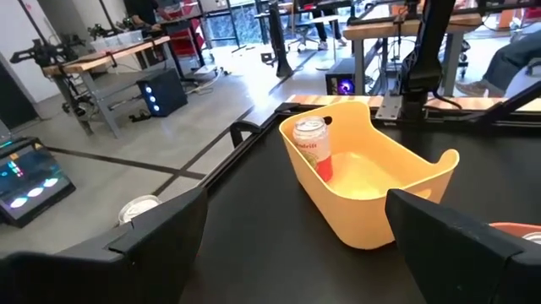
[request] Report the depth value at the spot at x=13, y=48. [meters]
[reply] about 3.933 meters
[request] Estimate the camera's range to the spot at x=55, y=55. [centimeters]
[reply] about 350.0 centimeters
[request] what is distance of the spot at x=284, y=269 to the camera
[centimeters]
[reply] about 40.8 centimeters
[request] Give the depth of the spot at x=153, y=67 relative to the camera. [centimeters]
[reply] about 404.8 centimeters
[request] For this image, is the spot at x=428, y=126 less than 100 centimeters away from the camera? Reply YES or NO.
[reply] YES
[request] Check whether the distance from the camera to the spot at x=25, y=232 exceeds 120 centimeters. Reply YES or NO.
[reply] YES
